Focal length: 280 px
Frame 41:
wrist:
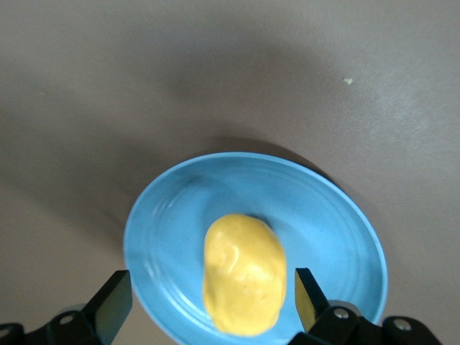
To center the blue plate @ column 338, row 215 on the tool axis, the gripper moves 8.5 cm right and 2.7 cm up.
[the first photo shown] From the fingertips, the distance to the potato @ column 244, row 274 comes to 2.1 cm.
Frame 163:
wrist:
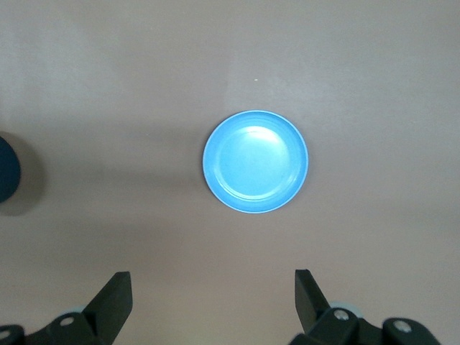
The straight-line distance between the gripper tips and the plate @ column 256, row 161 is 38.6 cm.
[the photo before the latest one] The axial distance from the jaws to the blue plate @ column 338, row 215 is 3.1 cm.
